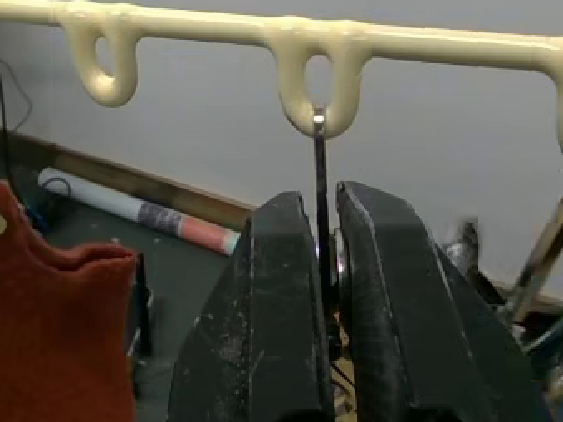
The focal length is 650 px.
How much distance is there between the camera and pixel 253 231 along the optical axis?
86 mm

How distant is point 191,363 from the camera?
70 millimetres

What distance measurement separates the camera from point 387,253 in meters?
0.080

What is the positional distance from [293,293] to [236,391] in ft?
0.044

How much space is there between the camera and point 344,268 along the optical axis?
9.3 centimetres

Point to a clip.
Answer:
[318, 181]

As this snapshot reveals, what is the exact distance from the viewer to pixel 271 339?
0.225ft

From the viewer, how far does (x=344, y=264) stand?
93 mm

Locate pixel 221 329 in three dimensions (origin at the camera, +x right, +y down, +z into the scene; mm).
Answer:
(-7, 13, 73)

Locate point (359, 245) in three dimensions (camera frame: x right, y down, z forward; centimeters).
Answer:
(1.0, 0.4, 8.7)

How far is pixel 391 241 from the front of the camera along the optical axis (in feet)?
0.268

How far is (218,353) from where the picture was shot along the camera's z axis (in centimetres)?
7.0

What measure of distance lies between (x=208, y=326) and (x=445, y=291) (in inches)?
1.06
